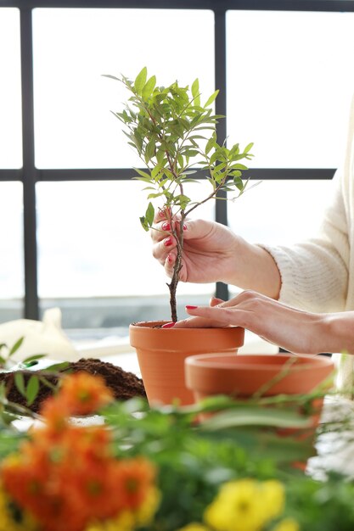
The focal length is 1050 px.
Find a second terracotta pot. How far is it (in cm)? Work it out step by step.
Pixel: (256, 374)
Opposite edges: (187, 376), (333, 371)
Apparent size = sqrt((333 - 187)^2 + (376 - 371)^2) = 146 px
Physical size: about 13.1 cm
Distance = focal length * physical size / apparent size = 1050 * 13.1 / 146 = 94.2 cm
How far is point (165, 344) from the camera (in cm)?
139.4
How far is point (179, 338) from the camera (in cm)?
139.1
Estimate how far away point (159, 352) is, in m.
1.403
